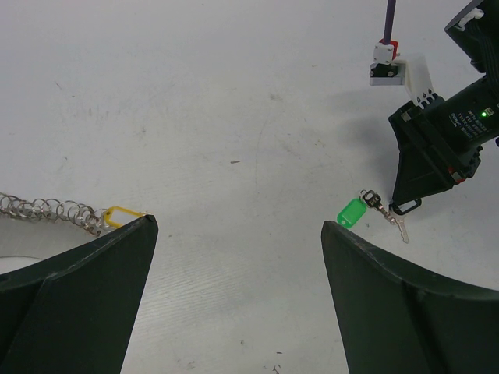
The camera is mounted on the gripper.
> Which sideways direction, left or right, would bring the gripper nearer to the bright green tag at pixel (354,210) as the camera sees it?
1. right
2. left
1. right
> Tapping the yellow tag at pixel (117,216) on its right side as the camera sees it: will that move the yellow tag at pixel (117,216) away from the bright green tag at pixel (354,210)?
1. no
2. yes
2. yes
